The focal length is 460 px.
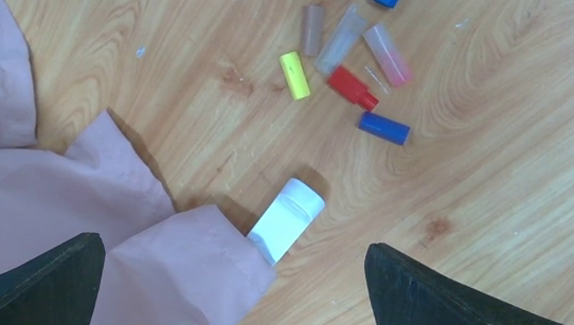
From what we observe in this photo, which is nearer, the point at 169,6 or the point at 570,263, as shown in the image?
the point at 570,263

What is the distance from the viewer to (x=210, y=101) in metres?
0.335

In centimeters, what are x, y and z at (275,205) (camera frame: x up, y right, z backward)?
(-3.0, -0.8, -31.6)

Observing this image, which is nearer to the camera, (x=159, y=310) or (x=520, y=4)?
(x=520, y=4)

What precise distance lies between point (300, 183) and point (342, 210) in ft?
0.136

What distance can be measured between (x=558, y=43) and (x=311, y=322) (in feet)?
0.794

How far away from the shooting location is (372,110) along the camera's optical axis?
30.6 cm

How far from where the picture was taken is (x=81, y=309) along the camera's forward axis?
12.2 cm

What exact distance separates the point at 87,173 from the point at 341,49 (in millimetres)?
208

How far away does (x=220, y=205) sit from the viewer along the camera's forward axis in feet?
1.157

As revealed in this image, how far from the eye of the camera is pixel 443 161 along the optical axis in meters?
0.300

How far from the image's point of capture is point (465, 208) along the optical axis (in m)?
0.302

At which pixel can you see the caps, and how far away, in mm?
(351,88), 298 mm

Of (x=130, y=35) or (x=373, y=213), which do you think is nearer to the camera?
(x=373, y=213)

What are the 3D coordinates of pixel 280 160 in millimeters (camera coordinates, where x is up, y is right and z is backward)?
(1, -6, -330)

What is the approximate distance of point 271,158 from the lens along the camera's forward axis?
13.08 inches

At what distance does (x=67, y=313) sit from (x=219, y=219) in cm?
21.6

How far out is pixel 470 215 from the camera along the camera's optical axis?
0.303 meters
